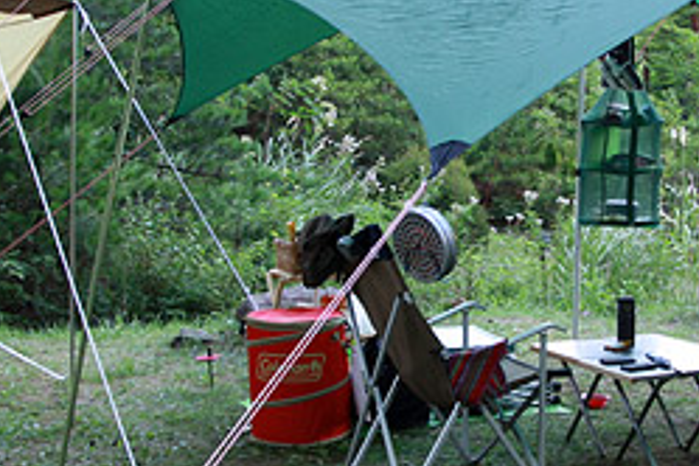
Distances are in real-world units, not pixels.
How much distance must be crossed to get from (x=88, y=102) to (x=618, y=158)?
12.8 ft

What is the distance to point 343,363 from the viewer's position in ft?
13.7

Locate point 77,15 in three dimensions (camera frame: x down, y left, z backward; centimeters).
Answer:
(-83, 101, -421)

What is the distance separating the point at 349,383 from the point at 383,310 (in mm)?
941

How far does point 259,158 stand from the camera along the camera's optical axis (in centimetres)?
840

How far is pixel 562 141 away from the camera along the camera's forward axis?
1277 centimetres

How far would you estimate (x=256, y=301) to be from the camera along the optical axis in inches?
182

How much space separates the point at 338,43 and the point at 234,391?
854 centimetres

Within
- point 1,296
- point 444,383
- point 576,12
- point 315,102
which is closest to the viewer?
point 576,12

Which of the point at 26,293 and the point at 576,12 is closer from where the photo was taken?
the point at 576,12

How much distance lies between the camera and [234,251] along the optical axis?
746cm

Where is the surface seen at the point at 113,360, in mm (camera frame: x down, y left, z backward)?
(629, 1159, -5761)

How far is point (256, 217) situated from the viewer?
7.58 meters

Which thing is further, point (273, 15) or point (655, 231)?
point (655, 231)

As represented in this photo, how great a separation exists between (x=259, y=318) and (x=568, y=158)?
9.16 metres

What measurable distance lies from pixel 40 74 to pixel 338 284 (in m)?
3.47

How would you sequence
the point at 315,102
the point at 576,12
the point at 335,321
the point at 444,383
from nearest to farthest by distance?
the point at 576,12
the point at 444,383
the point at 335,321
the point at 315,102

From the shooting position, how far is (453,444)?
4.09m

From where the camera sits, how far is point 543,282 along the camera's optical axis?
7.40m

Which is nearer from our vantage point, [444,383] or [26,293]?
[444,383]

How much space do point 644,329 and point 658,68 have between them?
744cm

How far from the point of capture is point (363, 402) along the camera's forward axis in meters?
3.92

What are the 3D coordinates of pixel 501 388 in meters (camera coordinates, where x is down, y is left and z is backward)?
(0.51, -0.50, -3.51)
